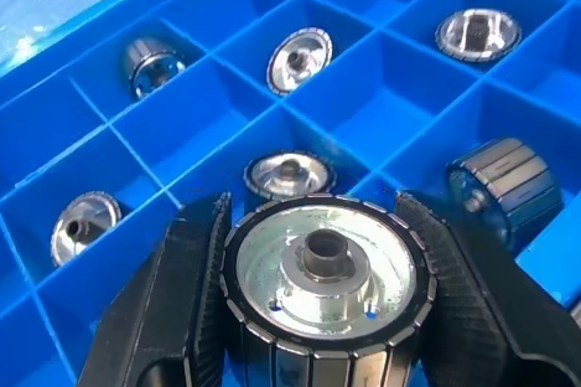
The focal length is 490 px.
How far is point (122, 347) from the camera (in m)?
0.06
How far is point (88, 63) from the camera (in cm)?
23.2
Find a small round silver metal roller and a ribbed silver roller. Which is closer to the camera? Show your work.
Small round silver metal roller: pixel (92, 213), depth ≈ 18.6 cm
Ribbed silver roller: pixel (328, 285), depth ≈ 7.4 cm
Comparison: 7.4 < 18.6
Closer: ribbed silver roller
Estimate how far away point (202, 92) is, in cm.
22.2
